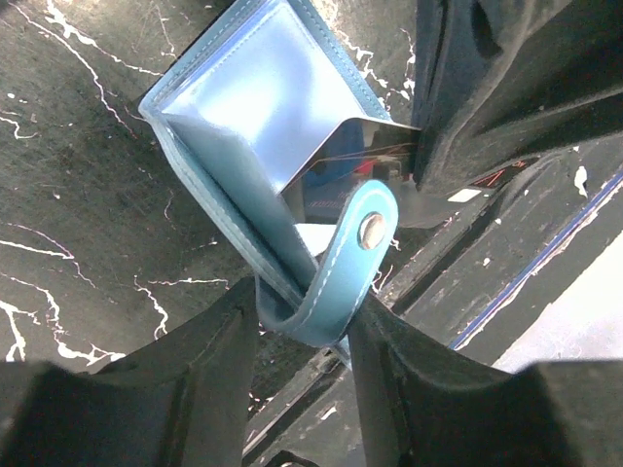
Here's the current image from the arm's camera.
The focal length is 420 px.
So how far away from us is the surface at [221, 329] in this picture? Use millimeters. 96
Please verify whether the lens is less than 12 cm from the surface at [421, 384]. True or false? True
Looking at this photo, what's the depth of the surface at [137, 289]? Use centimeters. 18.9
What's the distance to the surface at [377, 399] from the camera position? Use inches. 3.3
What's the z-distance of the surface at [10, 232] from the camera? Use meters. 0.158
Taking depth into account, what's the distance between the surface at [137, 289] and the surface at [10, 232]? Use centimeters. 5.5
